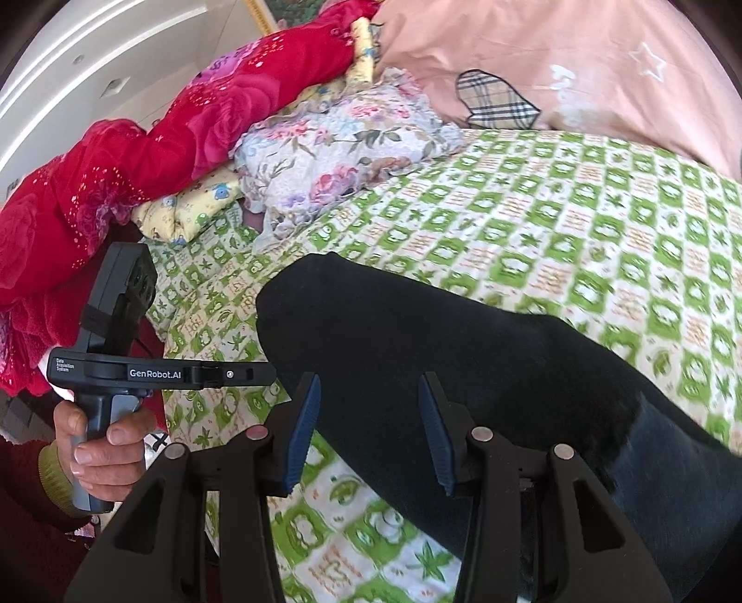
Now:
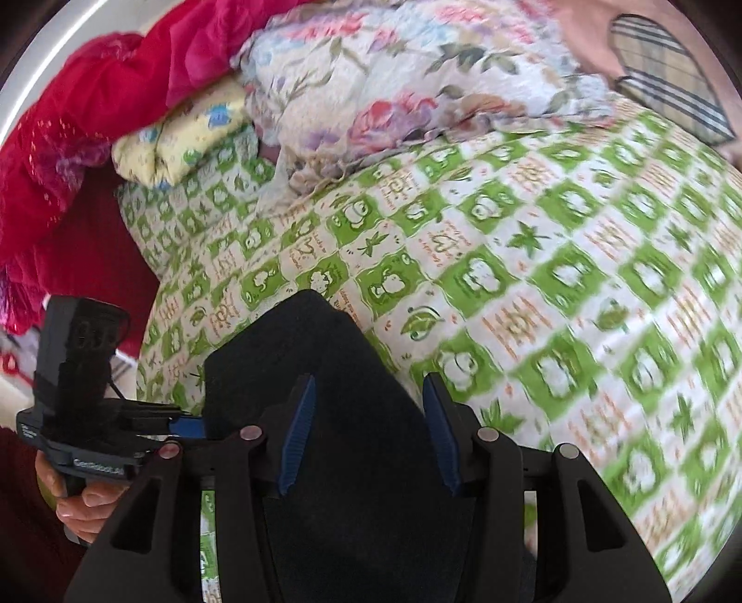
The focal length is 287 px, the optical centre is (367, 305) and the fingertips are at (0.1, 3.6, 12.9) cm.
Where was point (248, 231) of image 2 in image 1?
[251, 264]
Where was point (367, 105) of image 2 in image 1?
[317, 178]
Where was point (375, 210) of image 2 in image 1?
[335, 229]
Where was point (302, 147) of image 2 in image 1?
[283, 206]
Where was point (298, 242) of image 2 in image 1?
[292, 256]
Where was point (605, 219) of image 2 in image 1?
[455, 192]
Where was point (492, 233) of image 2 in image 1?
[398, 219]
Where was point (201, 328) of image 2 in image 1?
[229, 320]
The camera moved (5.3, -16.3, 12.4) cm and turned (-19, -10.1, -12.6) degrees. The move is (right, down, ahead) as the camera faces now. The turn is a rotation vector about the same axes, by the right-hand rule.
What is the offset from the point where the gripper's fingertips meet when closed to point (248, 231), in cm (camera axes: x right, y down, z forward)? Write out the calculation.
Match in image 1: (251, 264)
Lens distortion: small
Corrected for the turn = (251, 264) rotated by (19, 10.1, 12.6) degrees = (319, 142)
Parallax in y = 142 − 231 = -89 px
Pixels from centre = 142 − 305 = -163 px
Depth = (focal length × move down − pixels from centre × move ahead) ÷ parallax = (287 × (-16.3) − (-163) × 12.4) ÷ (-89) = (-4678.1 − (-2021.2)) ÷ (-89) = -2656.9 ÷ (-89) = 29.9 cm
Right of the camera ≈ -13.6 cm
Down from the camera ≈ -8.4 cm
Offset = (right, down, depth) − fingertips = (-13.6, -8.4, 29.9) − (0.1, 3.6, 12.9) = (-13.7, -12.0, 17.0) cm
Would the fingertips close on that exact spot? no
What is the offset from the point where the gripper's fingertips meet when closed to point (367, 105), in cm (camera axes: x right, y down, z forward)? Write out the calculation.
Match in image 1: (317, 178)
Lens distortion: too large to triangulate
Depth ≈ 24.3 cm
Right of the camera ≈ 0.0 cm
Down from the camera ≈ -20.7 cm
Offset = (right, down, depth) − fingertips = (0.0, -20.7, 24.3) − (0.1, 3.6, 12.9) = (-0.1, -24.3, 11.4) cm
Would the fingertips close on that exact spot? no
